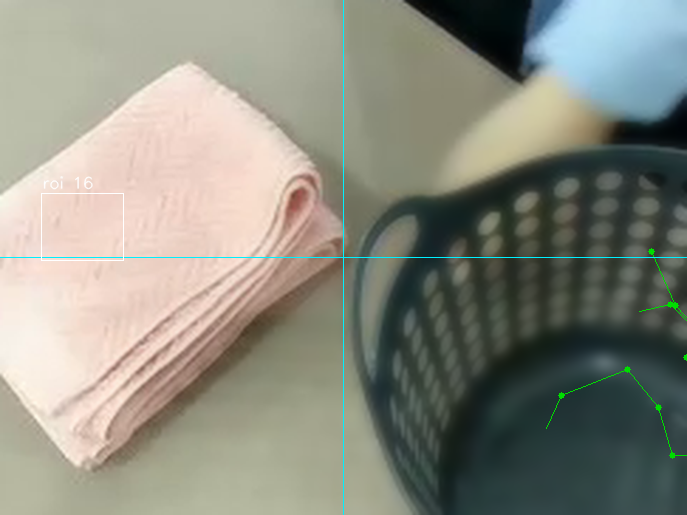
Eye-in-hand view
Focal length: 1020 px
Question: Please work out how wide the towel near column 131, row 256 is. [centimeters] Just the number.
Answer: 24.2

